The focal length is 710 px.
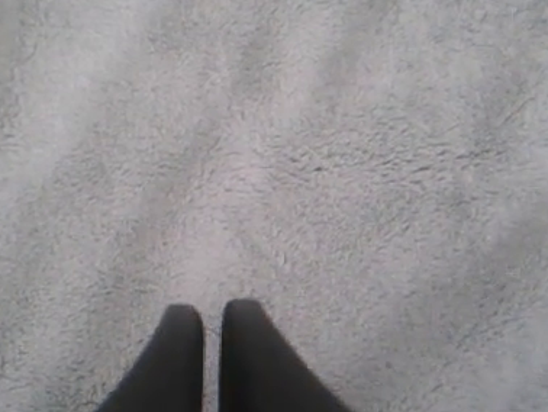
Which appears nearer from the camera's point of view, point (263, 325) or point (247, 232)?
point (263, 325)

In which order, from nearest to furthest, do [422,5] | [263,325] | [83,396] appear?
1. [263,325]
2. [83,396]
3. [422,5]

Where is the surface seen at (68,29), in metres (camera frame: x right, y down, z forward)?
(-0.060, -0.051, 0.203)

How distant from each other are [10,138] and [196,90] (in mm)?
54

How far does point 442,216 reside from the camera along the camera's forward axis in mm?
202

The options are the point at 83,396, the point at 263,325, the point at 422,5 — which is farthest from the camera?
the point at 422,5

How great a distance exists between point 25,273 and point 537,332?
136 mm

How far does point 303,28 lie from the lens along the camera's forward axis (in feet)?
0.69

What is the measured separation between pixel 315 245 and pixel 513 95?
0.07 meters

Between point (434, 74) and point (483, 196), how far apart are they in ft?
0.12

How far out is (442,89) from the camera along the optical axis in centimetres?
21.2

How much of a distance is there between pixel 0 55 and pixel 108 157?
0.145 ft

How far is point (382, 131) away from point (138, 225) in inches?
2.92

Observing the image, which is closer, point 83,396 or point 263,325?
point 263,325

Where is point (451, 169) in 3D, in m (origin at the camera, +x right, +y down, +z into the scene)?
(0.049, -0.010, 0.205)

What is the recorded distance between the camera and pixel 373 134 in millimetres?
206

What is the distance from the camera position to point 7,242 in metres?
0.19

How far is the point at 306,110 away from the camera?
0.676 feet

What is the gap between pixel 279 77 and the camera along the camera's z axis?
8.17 inches

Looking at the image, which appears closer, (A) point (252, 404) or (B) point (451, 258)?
(A) point (252, 404)

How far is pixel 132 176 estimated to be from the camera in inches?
7.74

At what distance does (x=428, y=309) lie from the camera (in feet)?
0.64

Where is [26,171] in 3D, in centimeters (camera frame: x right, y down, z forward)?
(-6.9, -0.9, 19.3)
